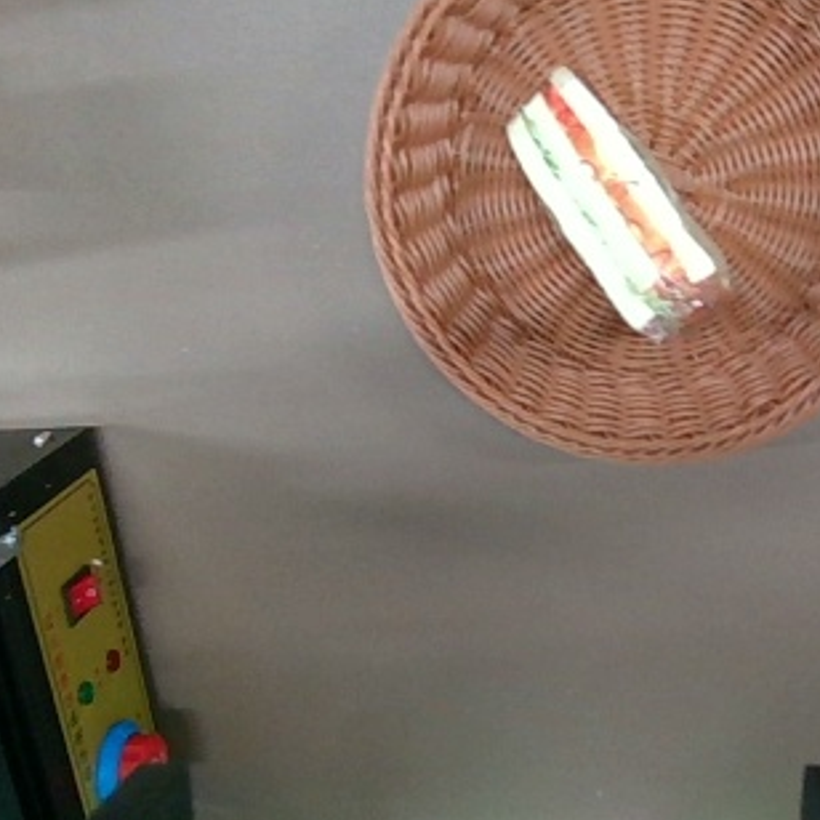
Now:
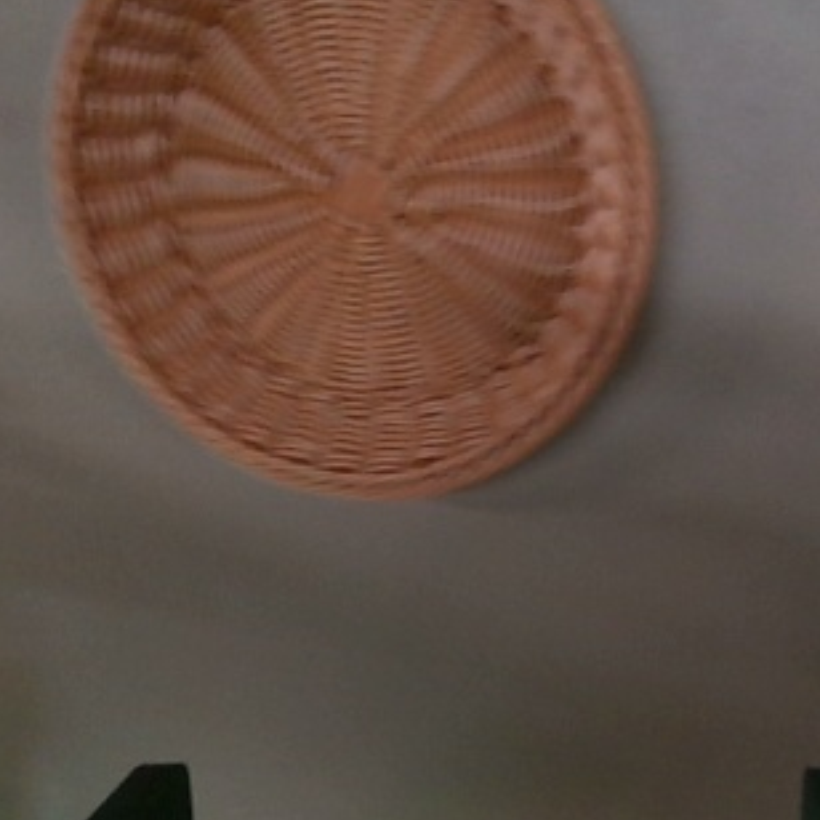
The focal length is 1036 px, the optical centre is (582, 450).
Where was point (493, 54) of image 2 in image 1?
[750, 26]
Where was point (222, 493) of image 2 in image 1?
[544, 499]
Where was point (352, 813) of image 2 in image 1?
[714, 764]
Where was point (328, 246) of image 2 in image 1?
hidden
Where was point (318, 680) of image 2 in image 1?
[662, 648]
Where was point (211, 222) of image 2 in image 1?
[503, 246]
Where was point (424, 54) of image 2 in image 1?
[686, 41]
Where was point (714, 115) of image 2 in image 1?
out of view
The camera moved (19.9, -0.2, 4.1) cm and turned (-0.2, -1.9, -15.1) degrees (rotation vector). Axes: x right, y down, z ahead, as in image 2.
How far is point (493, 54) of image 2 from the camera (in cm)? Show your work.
Match in image 1: (750, 26)
Lens distortion: small
With the camera's turn undone = (750, 26) rotated by (0.2, 1.9, 15.1) degrees = (892, 82)
Disparity in x = 892 - 493 = 399 px
Pixels from centre = 892 - 582 = 310 px
Depth = (focal length * move right - pixels from centre * move ahead) / disparity = (1036 * 19.9 - 310 * 4.1) / 399 = (20616.4 - 1271) / 399 = 19345.4 / 399 = 48.5 cm
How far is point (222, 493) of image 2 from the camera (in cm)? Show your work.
Match in image 1: (544, 499)
Lens distortion: small
With the camera's turn undone = (544, 499) rotated by (0.2, 1.9, 15.1) degrees = (567, 488)
Disparity in x = 567 - 222 = 345 px
Pixels from centre = 567 - 582 = -15 px
Depth = (focal length * move right - pixels from centre * move ahead) / disparity = (1036 * 19.9 - (-15) * 4.1) / 345 = (20616.4 - (-61.5)) / 345 = 20677.9 / 345 = 59.9 cm
